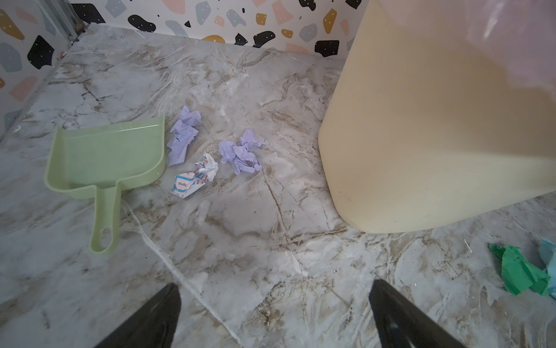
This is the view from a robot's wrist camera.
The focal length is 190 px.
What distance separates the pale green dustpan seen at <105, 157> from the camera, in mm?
256 mm.

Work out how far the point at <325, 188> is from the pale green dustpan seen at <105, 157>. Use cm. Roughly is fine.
30 cm.

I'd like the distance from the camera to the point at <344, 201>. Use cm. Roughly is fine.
24 cm.

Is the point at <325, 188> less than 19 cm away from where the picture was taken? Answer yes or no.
No.

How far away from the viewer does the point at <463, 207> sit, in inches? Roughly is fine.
6 in.

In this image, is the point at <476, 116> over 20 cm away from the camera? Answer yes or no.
No.

